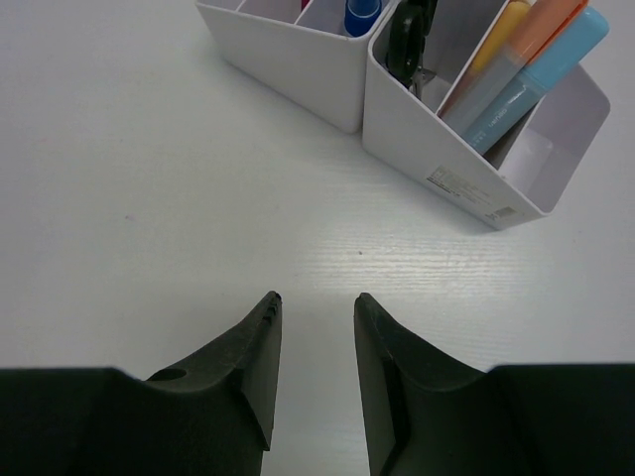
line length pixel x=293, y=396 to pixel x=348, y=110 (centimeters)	22.4
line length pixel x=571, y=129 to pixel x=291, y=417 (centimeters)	31.0
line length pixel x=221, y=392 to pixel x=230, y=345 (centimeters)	2.9
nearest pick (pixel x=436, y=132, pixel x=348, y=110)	pixel x=436, y=132
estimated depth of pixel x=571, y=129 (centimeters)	29.4
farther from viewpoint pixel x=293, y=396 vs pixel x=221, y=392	pixel x=293, y=396
